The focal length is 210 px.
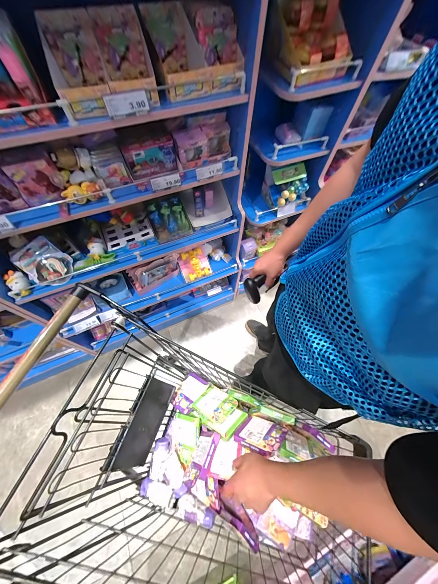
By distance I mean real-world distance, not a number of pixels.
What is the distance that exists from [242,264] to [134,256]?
0.556 meters

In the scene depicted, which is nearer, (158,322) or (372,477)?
(372,477)

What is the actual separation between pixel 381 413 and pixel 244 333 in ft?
3.385

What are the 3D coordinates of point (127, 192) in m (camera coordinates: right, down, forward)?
(-0.276, -0.302, 0.627)

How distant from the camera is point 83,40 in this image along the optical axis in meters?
0.479

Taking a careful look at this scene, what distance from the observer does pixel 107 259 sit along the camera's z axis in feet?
2.513

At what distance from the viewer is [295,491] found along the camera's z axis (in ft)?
1.117

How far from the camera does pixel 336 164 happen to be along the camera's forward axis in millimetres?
961

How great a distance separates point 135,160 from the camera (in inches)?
24.27

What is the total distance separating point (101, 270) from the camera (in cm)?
75.9

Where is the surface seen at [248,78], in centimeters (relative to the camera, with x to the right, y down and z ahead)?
(7.1, -51.9, 50.1)

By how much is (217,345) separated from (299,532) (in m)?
0.801

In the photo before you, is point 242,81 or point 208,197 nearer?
point 242,81

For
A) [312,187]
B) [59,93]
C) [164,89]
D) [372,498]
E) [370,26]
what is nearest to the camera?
[372,498]

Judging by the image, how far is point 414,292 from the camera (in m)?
0.159

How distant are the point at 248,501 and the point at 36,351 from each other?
507 millimetres

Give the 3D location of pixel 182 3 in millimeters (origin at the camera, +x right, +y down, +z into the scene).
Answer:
(-81, -647, 463)

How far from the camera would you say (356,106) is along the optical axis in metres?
0.675

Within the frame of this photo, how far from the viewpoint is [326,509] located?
0.292 metres

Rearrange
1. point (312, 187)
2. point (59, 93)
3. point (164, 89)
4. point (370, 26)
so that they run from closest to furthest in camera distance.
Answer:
point (59, 93) < point (164, 89) < point (370, 26) < point (312, 187)

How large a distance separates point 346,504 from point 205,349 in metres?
0.995

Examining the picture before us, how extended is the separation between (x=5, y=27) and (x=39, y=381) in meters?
1.334

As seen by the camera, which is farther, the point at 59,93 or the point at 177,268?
the point at 177,268
